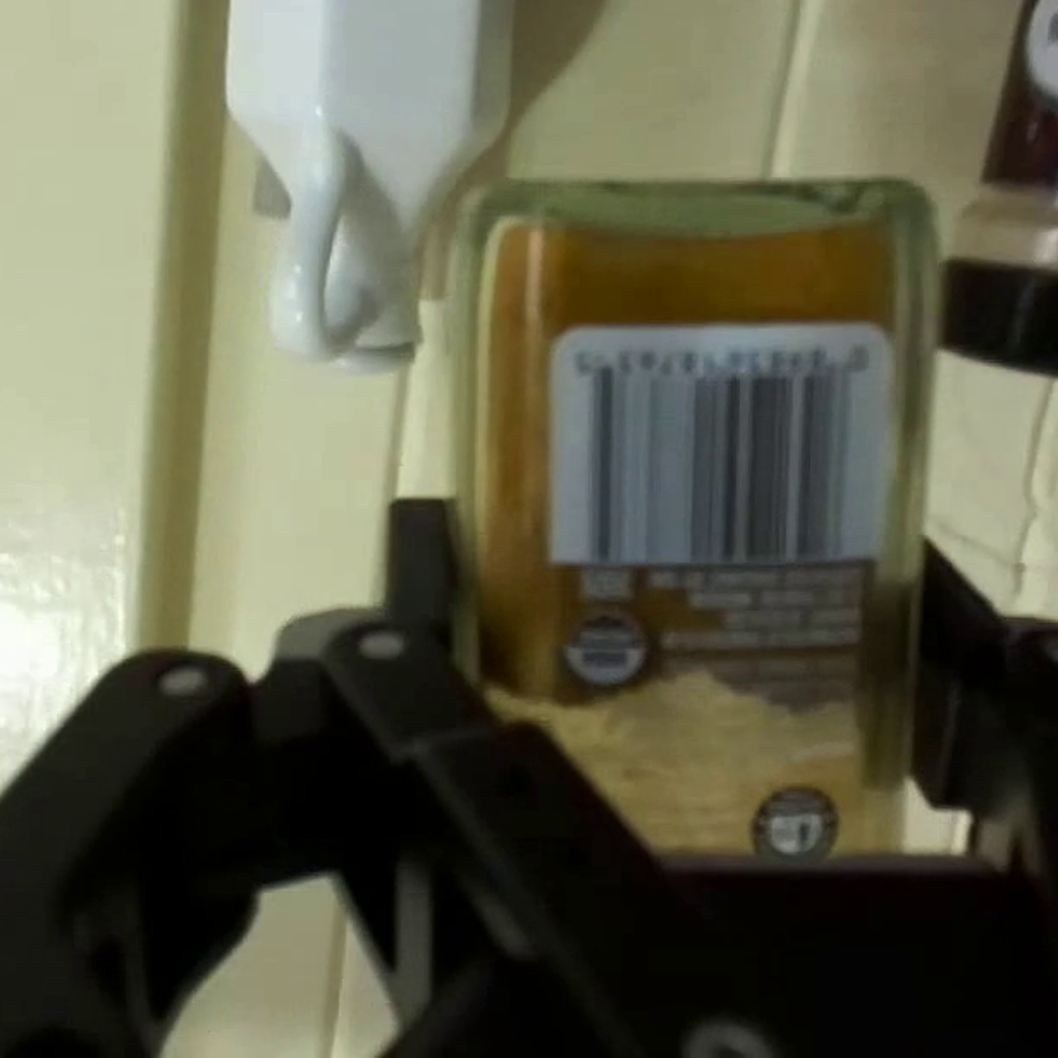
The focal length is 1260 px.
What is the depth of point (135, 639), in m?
0.328
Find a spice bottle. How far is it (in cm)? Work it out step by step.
Position in the image: (695, 346)
Endpoints: (467, 521), (917, 521)
Apparent size = 917 - 467 = 450 px
True size ≈ 4.7 cm
Distance from the camera = focal length · true size / apparent size = 1260 · 4.7 / 450 = 13.2 cm
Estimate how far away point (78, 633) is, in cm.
32.8
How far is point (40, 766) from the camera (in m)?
0.104
